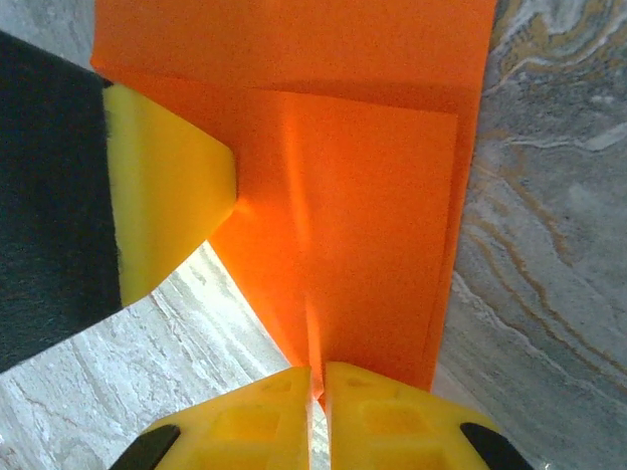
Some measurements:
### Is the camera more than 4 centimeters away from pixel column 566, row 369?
yes

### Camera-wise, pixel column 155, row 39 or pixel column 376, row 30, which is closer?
pixel column 376, row 30

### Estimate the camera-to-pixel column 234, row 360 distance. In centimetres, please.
11.0 centimeters

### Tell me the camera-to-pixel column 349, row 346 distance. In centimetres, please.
8.8 centimeters

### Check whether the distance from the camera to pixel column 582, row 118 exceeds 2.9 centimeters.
yes

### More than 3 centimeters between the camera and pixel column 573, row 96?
yes

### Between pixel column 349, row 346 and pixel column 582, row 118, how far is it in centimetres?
6.2 centimeters

